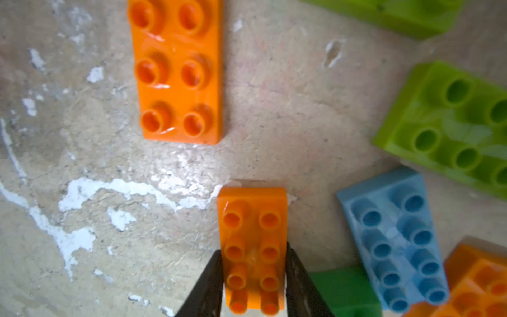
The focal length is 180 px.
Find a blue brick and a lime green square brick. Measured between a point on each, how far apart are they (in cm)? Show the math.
Blue brick: at (386, 208), depth ≈ 7.5 cm
Lime green square brick: at (421, 19), depth ≈ 5.6 cm
Gap across the image ≈ 6.1 cm
Depth gap = 7.5 − 5.6 = 1.9 cm
Straight-line distance = √(gap across the image² + depth gap²) = √(6.1² + 1.9²) = 6.4 cm
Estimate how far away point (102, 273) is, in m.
0.112
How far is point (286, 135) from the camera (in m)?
0.079
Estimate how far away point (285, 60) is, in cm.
7.1
